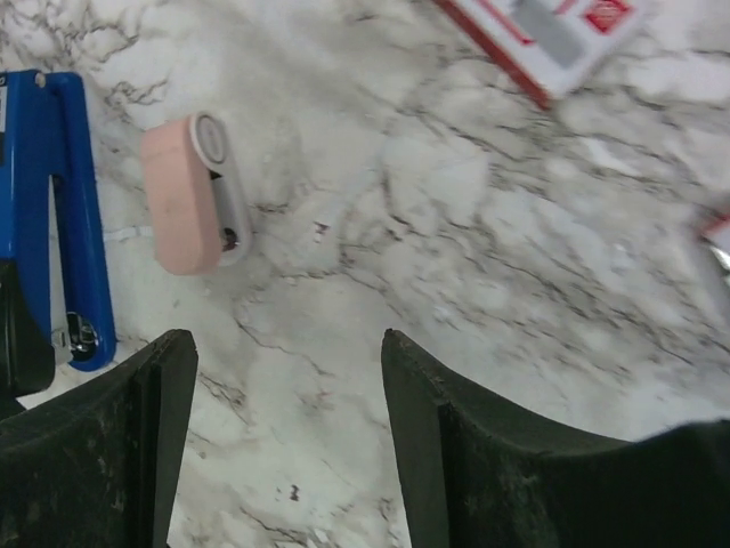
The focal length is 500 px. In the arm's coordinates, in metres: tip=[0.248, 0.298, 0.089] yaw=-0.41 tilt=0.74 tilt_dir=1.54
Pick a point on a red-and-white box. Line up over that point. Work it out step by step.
Red-and-white box: at (548, 39)
Going straight down, the gripper lands at: (346, 288)
Gap right in the image ≈ 0.072 m
Gap up in the image ≈ 0.091 m
Image right, in the arm's axes = (cos(yaw), sin(yaw)) = (cos(-0.41), sin(-0.41)) = (0.917, -0.399)
Image up, in the arm's axes = (-sin(yaw), cos(yaw)) = (0.399, 0.917)
Move = gap right × image right + gap up × image up = 0.072 × (0.917, -0.399) + 0.091 × (0.399, 0.917) = (0.102, 0.055) m
New position = tip + move = (0.248, 0.298) + (0.102, 0.055) = (0.350, 0.353) m
Distance to move = √(0.102² + 0.055²) = 0.116 m
Lined up to begin with (within 0.02 m)? 0.116 ≥ 0.02, so no
